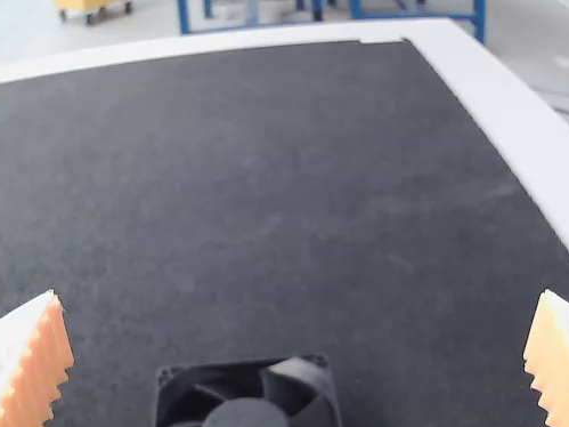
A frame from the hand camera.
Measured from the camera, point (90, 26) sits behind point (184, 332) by 340.4 cm.
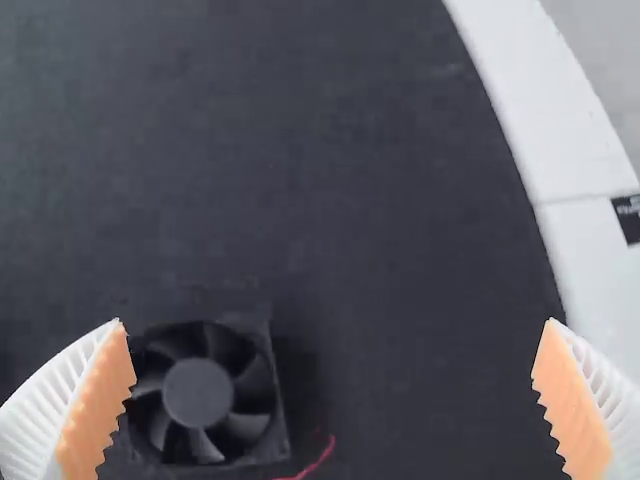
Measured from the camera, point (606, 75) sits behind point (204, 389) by 17.0 cm.
